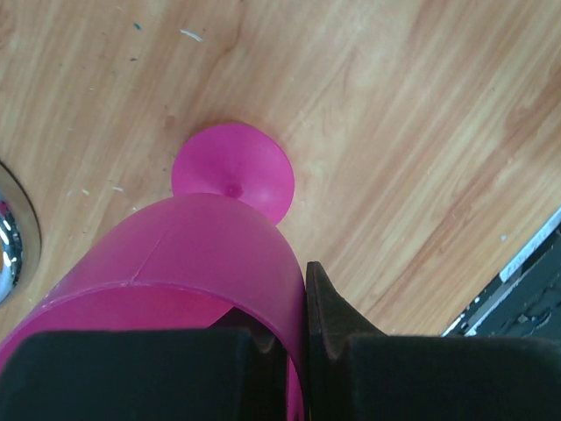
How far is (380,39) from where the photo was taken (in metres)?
0.213

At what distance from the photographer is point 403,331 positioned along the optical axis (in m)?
0.304

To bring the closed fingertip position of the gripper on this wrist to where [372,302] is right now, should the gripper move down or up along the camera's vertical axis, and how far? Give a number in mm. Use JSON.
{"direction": "down", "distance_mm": 51}

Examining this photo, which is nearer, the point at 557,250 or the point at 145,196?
the point at 145,196

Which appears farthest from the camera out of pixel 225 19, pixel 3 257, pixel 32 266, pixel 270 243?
pixel 32 266

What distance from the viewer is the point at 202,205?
11.8 centimetres

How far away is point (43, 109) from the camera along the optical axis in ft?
0.740

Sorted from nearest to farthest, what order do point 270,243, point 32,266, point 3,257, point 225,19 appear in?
point 270,243 → point 225,19 → point 3,257 → point 32,266

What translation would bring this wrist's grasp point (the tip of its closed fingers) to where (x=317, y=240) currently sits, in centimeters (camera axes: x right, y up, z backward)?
(1.9, -0.1, -11.8)

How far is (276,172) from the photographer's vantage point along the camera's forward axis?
23.1 centimetres

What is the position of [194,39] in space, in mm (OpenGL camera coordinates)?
(-47, 94, -211)

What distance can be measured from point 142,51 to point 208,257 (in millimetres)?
168

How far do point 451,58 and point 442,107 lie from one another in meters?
0.028

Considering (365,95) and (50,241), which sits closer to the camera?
(365,95)

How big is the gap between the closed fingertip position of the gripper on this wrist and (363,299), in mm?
160

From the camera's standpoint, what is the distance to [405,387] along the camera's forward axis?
31 mm

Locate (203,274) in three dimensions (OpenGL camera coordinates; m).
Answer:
(-0.017, -0.014, -0.085)

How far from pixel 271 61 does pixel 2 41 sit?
145 millimetres

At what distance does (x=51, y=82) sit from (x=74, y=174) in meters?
0.055

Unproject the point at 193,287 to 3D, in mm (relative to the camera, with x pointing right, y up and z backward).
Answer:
(-18, -16, -81)

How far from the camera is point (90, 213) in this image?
0.833 ft

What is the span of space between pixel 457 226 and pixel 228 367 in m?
0.265

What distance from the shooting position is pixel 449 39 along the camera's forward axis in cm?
21.3

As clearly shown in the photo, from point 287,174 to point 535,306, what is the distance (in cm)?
23.3

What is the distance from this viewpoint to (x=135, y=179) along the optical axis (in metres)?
0.245

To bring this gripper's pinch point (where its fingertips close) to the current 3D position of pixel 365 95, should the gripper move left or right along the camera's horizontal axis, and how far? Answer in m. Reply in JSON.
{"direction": "right", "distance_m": 0.044}

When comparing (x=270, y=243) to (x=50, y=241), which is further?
(x=50, y=241)
